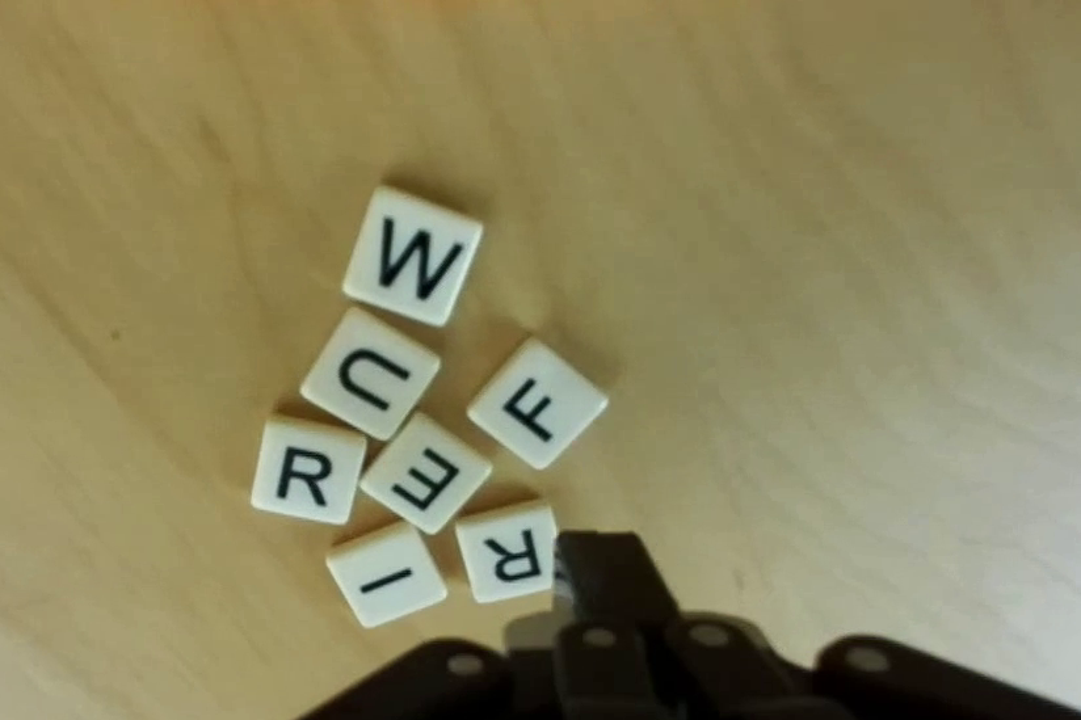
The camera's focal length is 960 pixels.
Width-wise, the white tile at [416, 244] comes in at 1.9 centimeters.
